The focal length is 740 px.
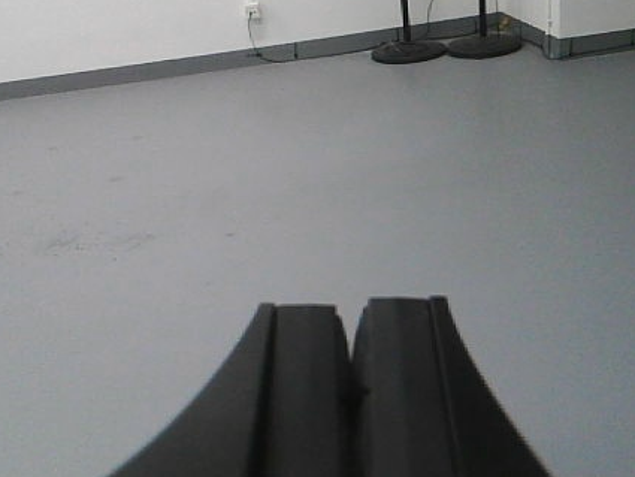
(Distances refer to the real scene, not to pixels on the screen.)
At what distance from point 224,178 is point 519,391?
1398mm

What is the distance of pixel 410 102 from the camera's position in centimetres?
299.7

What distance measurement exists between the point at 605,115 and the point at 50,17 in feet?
8.776

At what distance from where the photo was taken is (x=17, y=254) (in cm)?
222.9

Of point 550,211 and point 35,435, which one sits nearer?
point 35,435

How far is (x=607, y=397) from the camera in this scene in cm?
138.9

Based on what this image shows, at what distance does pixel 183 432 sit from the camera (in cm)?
10.4

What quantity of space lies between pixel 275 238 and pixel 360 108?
1096 millimetres

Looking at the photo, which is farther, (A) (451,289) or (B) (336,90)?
(B) (336,90)

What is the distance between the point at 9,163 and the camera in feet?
9.648

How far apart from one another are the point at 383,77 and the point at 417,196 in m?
1.323

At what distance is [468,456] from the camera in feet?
0.325

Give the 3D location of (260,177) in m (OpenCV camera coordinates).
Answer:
(-0.190, -0.207, 2.512)

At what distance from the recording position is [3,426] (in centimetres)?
155.4

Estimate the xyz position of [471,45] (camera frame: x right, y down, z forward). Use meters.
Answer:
(0.759, -0.945, 3.539)

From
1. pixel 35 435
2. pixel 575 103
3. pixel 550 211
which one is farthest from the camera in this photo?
pixel 575 103

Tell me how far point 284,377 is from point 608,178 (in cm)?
223.4

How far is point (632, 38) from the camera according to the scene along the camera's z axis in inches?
127.35

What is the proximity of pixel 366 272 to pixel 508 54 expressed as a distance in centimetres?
198.8

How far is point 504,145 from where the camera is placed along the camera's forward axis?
246.9 centimetres

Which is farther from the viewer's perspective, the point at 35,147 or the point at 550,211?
the point at 35,147

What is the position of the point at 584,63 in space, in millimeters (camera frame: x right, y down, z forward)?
(1179, -767, 3158)

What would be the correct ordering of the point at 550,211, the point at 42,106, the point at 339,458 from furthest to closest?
the point at 42,106
the point at 550,211
the point at 339,458
